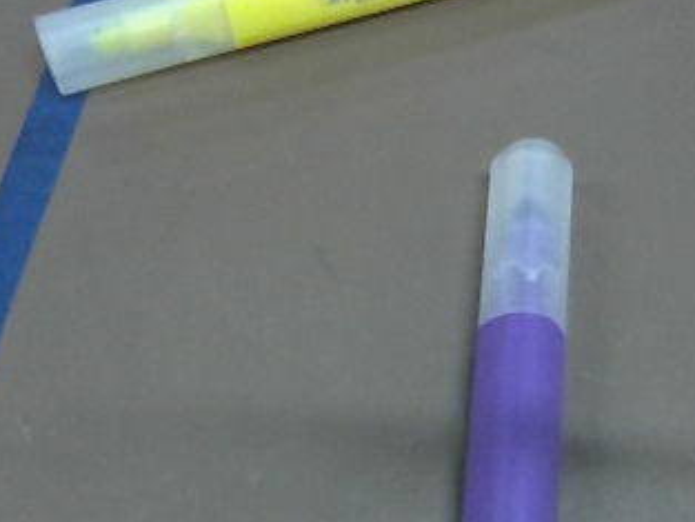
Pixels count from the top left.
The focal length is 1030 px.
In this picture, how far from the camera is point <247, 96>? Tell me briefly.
Point <247, 96> sits 214 millimetres from the camera.
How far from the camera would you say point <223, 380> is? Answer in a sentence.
From the look of it, point <223, 380> is 184 millimetres from the camera.
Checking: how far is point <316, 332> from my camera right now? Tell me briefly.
Along the camera's viewing axis, point <316, 332> is 188 millimetres out.
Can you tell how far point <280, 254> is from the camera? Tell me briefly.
The distance from the camera to point <280, 254> is 196 millimetres.
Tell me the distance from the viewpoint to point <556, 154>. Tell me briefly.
The camera depth at point <556, 154> is 193 millimetres.
